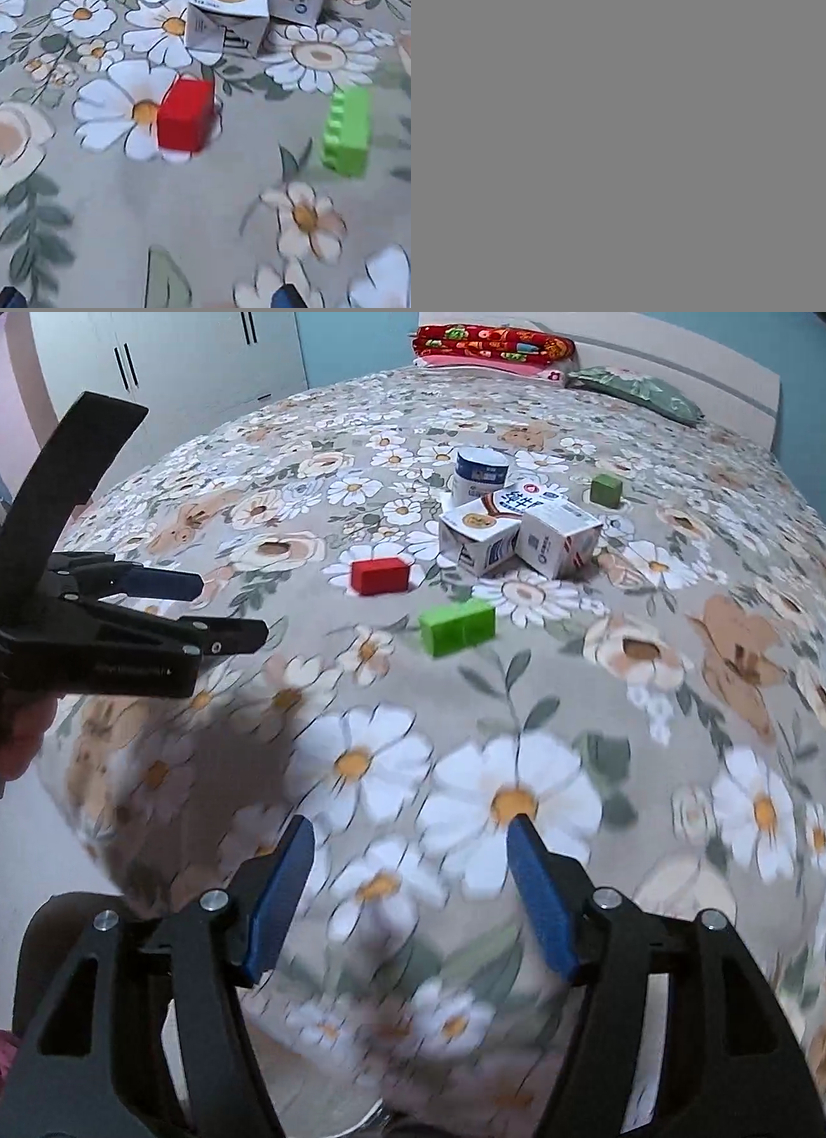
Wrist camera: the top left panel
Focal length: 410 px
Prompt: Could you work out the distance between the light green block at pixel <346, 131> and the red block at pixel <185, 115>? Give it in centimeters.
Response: 7.7 cm.

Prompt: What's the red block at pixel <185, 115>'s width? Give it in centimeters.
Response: 2.7 cm.

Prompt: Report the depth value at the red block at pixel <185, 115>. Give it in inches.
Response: 7.5 in.

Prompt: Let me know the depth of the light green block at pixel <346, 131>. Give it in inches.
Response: 6.9 in.

